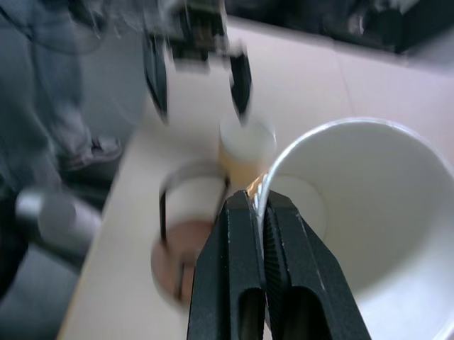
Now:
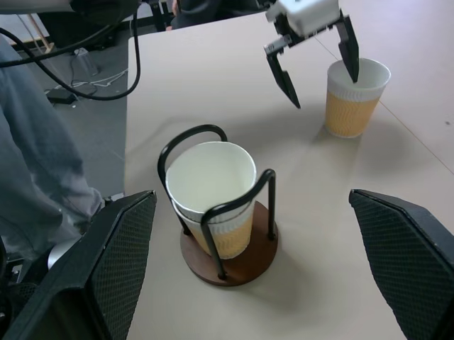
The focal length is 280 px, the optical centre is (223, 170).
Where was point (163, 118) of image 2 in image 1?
[180, 111]
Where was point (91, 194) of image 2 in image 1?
[80, 131]
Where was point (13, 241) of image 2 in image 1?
out of view
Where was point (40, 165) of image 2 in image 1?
[43, 88]
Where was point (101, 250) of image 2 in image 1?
on the gripper
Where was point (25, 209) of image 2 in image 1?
[12, 124]
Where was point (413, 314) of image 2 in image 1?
on the gripper
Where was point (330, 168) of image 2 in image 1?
hidden
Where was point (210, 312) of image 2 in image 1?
[154, 318]
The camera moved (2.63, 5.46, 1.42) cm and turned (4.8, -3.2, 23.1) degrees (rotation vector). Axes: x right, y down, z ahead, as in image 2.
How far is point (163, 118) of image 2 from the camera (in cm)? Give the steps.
Match in image 1: (180, 111)
Lens distortion: small
Corrected for the turn = (180, 111) rotated by (-4.8, 3.2, -23.1) degrees = (181, 153)
Shift in y = 153 − 118 = 35 px
Pixels from centre = 153 − 170 = -17 px
Depth = (focal length × move down − pixels from centre × move ahead) ÷ shift = (280 × 5.46 − (-17) × 1.42) ÷ 35 = (1528.8 − (-24.14)) ÷ 35 = 1552.94 ÷ 35 = 44.4 cm
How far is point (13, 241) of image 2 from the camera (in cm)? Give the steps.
Match in image 1: out of view, so can't triangulate
Estimated depth ≈ 76.1 cm
